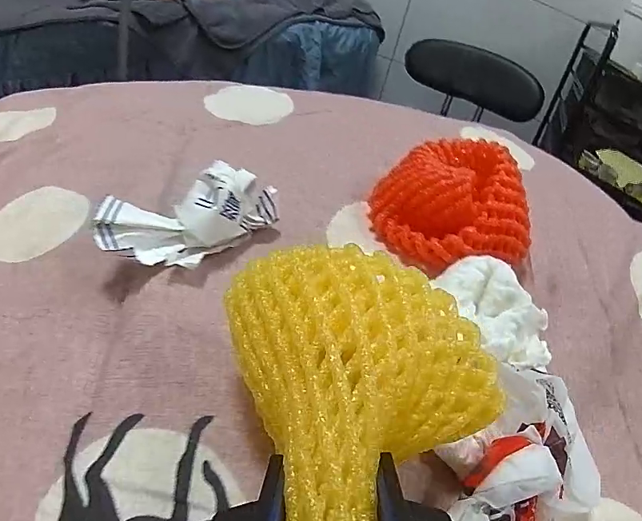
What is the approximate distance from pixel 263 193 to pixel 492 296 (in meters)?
0.117

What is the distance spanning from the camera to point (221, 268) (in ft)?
0.724

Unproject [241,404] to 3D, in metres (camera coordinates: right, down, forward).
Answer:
(-0.027, 0.048, 0.160)

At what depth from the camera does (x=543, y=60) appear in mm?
1076

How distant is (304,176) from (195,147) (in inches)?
3.02

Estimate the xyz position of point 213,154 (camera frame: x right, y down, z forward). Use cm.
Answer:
(-6.8, -6.9, 30.5)

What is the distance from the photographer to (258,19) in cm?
71.2

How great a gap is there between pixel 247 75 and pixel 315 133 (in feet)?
1.480

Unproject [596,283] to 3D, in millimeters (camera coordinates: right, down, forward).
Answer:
(171, 8, 273)

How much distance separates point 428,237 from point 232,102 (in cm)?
20.8

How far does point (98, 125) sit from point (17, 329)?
21.0cm

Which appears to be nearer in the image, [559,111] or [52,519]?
[52,519]

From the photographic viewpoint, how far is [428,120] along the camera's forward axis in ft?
1.317

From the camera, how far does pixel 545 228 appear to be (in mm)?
297

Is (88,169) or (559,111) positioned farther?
(559,111)

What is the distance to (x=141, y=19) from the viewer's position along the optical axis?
65.4 cm

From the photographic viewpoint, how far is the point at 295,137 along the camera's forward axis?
336 millimetres

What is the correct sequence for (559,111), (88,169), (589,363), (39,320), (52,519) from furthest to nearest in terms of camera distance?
(559,111)
(88,169)
(589,363)
(39,320)
(52,519)

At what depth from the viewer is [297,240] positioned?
24.7 cm

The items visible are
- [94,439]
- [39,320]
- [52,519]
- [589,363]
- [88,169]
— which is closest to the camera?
[52,519]

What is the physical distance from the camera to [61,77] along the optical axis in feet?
2.581

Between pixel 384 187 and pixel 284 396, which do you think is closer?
pixel 284 396
